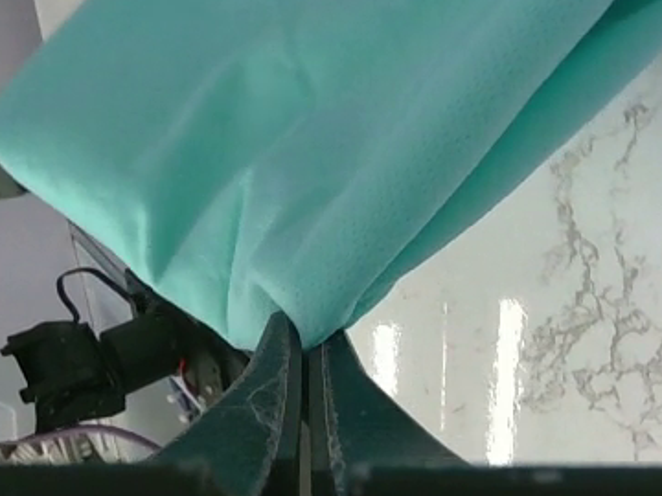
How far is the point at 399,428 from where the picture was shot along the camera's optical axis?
0.087 m

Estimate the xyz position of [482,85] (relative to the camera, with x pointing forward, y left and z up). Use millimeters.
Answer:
(140, -30, 32)

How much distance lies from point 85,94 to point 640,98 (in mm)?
172

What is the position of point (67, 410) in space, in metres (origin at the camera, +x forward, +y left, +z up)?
(0.593, 0.218, -0.134)

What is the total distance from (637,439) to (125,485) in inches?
11.03

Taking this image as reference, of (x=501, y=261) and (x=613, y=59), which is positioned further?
(x=501, y=261)

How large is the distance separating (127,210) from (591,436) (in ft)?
0.687

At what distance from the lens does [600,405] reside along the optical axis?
28.6 centimetres

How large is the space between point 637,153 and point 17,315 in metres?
0.858

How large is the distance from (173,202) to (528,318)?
0.172 m

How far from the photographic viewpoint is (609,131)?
9.46 inches

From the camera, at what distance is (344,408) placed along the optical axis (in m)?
0.093

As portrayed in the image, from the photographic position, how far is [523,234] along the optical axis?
0.288 meters

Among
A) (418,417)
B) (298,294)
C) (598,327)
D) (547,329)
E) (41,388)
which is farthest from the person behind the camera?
(41,388)

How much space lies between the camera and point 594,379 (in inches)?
11.13

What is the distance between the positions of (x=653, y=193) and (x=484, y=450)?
172 millimetres

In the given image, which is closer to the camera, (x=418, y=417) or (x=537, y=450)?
(x=537, y=450)

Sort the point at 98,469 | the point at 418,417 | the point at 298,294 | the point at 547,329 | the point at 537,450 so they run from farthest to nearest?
the point at 418,417
the point at 537,450
the point at 547,329
the point at 298,294
the point at 98,469

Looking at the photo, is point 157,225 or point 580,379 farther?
point 580,379

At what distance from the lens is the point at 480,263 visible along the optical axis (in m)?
0.313

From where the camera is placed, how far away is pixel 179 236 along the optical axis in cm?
18.7

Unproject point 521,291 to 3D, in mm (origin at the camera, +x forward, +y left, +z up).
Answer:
(299, -79, -18)

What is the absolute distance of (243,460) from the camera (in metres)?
0.076
